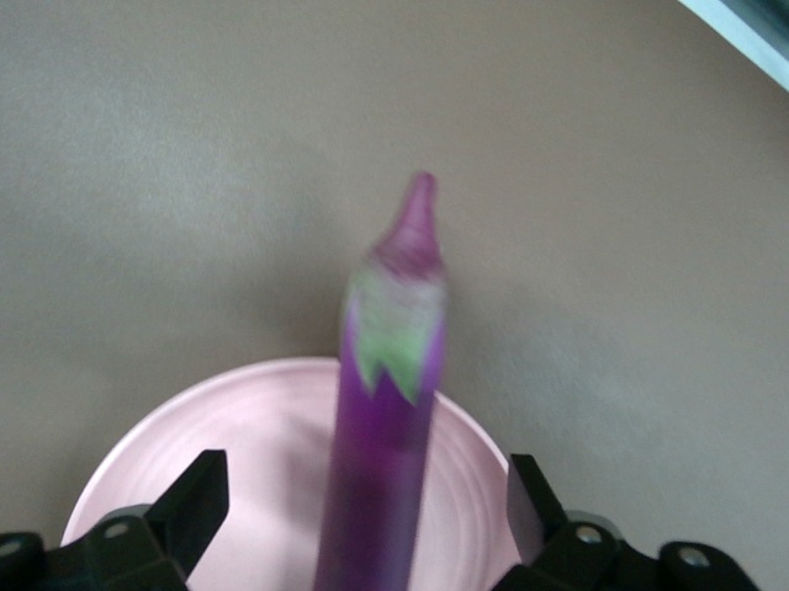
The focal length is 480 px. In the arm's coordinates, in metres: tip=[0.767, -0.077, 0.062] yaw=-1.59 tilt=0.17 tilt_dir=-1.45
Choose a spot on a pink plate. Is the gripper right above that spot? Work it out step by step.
Pink plate: at (266, 413)
Going straight down, the gripper lands at: (367, 477)
Error right in the picture ≈ -0.038 m
Error up in the picture ≈ 0.011 m
Picture right, in the arm's axes = (cos(yaw), sin(yaw)) = (cos(-1.59), sin(-1.59)) = (-0.019, -1.000)
Picture up, in the arm's axes = (-sin(yaw), cos(yaw)) = (1.000, -0.019)
Move = error right × picture right + error up × picture up = -0.038 × (-0.019, -1.000) + 0.011 × (1.000, -0.019) = (0.012, 0.038) m
Target = tip + move = (0.767, -0.077) + (0.012, 0.038) = (0.779, -0.039) m
Length of the move = √(0.012² + 0.038²) = 0.040 m
Lined up (within 0.02 m)? 0.040 ≥ 0.02, so no
